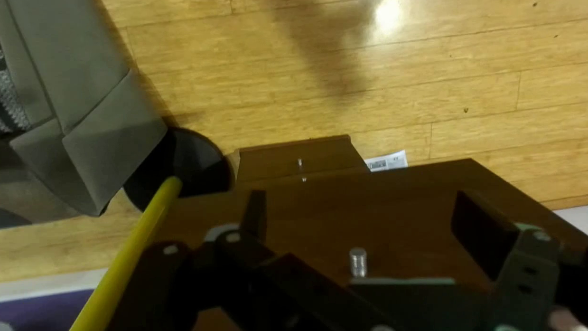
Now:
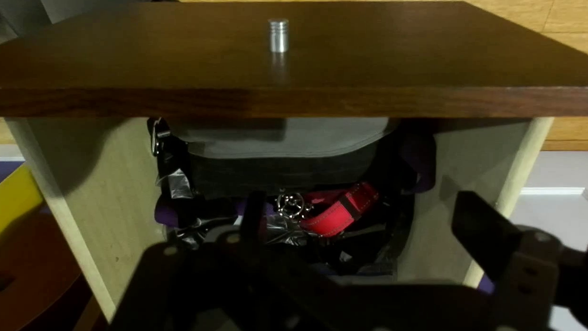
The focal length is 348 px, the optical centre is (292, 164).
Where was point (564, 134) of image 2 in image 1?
[560, 193]
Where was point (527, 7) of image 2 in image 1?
[497, 92]
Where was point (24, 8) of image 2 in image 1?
[50, 159]
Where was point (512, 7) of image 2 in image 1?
[484, 94]
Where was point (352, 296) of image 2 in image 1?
on the gripper
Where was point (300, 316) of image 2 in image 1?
on the gripper
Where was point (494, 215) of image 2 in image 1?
on the gripper
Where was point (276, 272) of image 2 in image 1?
on the gripper
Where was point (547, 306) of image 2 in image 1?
on the gripper
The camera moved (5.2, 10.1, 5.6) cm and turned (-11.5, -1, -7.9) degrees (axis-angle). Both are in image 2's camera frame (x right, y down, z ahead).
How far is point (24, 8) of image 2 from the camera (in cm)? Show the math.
Same point in image 1: (50, 159)
Lens distortion: small
Without the rotation = (50, 159) rotated by (11.5, 1, 7.9) degrees = (59, 55)
Disparity in y = 55 - 8 = 47 px
Pixels from centre = 55 - 164 = -109 px
Depth = (focal length * move down - pixels from centre * move ahead) / disparity = (348 * 10.1 - (-109) * 5.6) / 47 = (3514.8 - (-610.4)) / 47 = 4125.2 / 47 = 87.8 cm
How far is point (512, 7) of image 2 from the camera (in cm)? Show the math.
Same point in image 1: (484, 94)
Lens distortion: small
Without the rotation = (484, 94) rotated by (11.5, 1, 7.9) degrees = (516, 47)
Disparity in y = 47 - 7 = 40 px
Pixels from centre = 47 - 164 = -117 px
Depth = (focal length * move down - pixels from centre * move ahead) / disparity = (348 * 10.1 - (-117) * 5.6) / 40 = (3514.8 - (-655.2)) / 40 = 4170 / 40 = 104.2 cm
